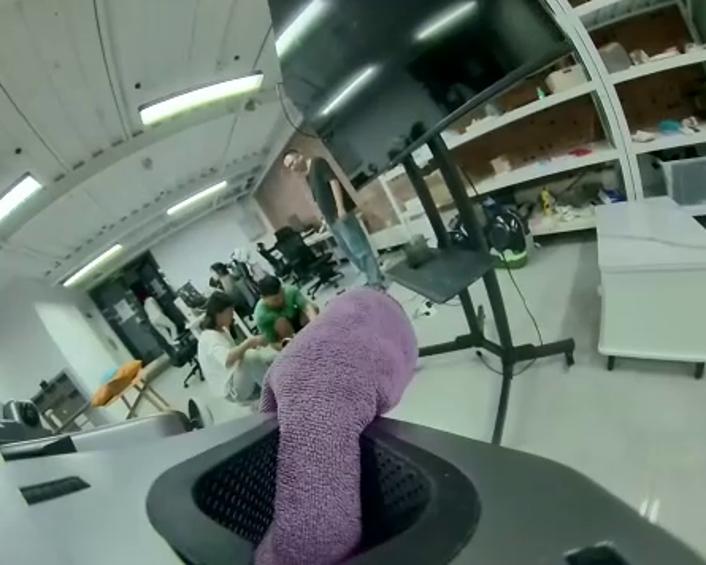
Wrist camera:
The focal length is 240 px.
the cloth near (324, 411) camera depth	0.08 m
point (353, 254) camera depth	2.50 m
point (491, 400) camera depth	0.92 m
